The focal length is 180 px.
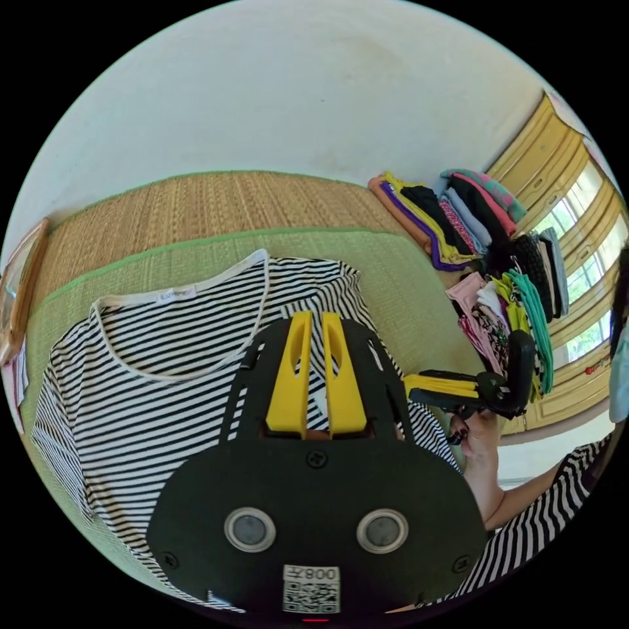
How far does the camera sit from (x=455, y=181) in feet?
1.997

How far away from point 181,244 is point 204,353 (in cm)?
19.7

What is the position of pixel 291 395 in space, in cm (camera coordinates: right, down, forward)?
(-1.1, 3.1, 7.2)

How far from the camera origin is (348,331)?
10.4cm

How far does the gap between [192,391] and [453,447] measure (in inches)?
18.56

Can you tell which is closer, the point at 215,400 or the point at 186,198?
the point at 215,400

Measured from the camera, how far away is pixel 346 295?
30.5cm

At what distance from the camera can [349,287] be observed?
31.5cm

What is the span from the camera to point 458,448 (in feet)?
0.846

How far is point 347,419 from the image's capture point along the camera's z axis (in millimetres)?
64

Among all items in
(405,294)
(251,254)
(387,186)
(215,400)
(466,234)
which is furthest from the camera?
(466,234)

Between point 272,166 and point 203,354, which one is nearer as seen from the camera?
point 203,354

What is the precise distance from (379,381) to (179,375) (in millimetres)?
218

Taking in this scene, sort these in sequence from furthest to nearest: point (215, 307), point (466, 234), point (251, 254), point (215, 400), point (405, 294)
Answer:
1. point (466, 234)
2. point (405, 294)
3. point (251, 254)
4. point (215, 307)
5. point (215, 400)

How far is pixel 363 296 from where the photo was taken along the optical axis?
32.9 centimetres

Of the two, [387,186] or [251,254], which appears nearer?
[251,254]

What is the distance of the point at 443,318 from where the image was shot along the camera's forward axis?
0.406 metres

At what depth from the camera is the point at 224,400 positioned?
18.8 cm

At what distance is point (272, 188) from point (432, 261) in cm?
52.6

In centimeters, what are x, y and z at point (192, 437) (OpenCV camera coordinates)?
(-14.4, 13.5, 15.5)

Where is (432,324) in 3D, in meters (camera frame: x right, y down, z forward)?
(0.271, 0.010, 0.379)

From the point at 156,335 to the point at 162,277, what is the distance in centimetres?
9.4

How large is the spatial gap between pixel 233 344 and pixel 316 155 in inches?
23.83
